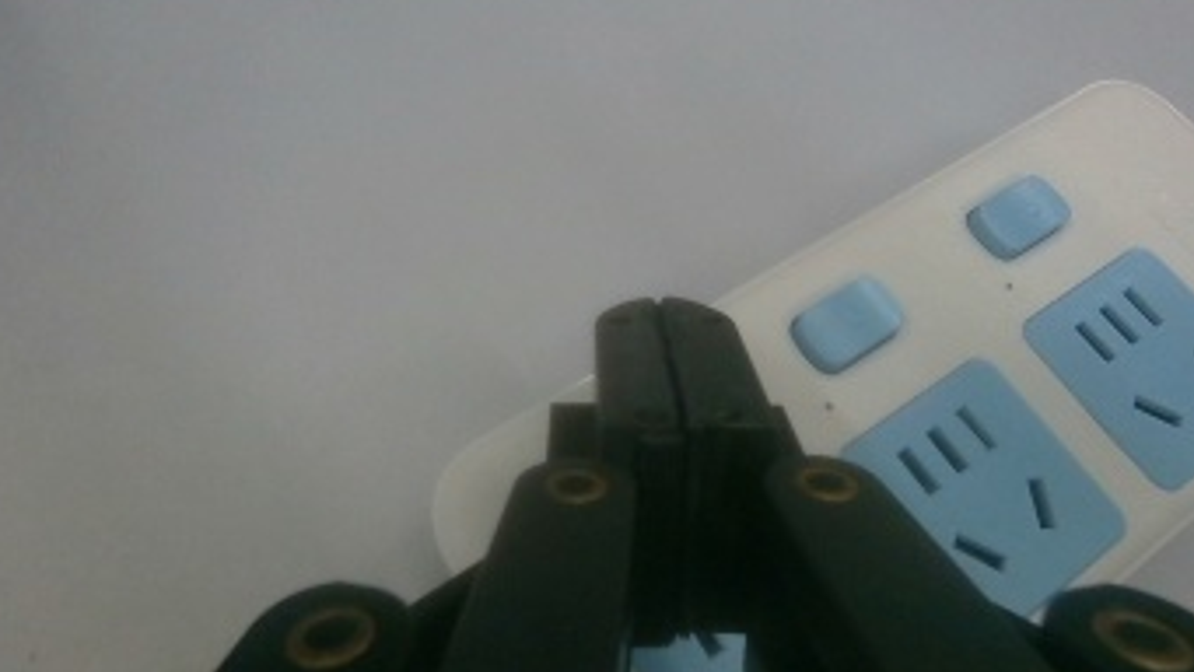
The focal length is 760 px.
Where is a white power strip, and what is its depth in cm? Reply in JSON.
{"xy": [1048, 341], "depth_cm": 13.0}
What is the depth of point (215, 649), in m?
0.129
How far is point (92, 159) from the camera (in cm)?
16.8
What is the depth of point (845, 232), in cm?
13.7
